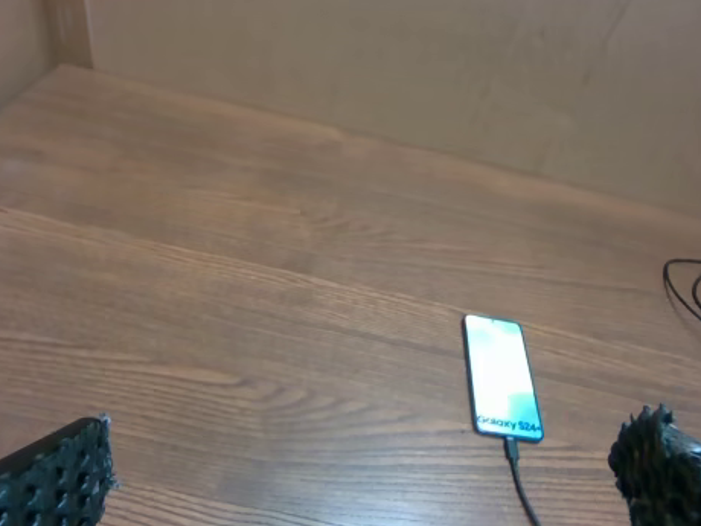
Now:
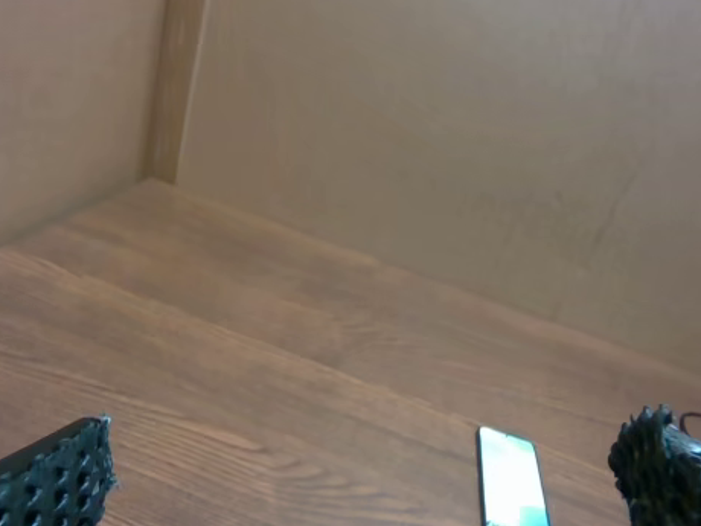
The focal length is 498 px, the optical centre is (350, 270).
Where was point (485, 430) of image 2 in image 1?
[471, 318]
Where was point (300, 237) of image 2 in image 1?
[252, 115]
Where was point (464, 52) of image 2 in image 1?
out of view
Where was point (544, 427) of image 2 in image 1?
[530, 302]
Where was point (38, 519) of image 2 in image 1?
on the gripper
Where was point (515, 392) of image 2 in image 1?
[500, 267]
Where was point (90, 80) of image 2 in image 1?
out of view
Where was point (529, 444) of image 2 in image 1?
[516, 325]
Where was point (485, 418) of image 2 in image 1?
[469, 303]
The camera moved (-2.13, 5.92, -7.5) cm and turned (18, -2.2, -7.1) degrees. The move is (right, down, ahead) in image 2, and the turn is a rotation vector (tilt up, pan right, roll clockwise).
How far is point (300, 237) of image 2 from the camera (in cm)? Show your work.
Match in image 1: (252, 115)
Lens distortion: small
With the camera's turn undone = (252, 115) rotated by (-18, 2.2, 7.1) degrees = (285, 267)
Parallax in y = 267 − 237 = 30 px
Pixels from centre = 267 − 270 = -3 px
Depth = (focal length × move down − pixels from centre × move ahead) / parallax = (498 × 5.92 − (-3) × (-7.5)) / 30 = (2948.16 − 22.5) / 30 = 2925.66 / 30 = 97.5 cm
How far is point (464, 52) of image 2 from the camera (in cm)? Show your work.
Match in image 1: out of view, so can't triangulate
Depth ≈ 81.6 cm
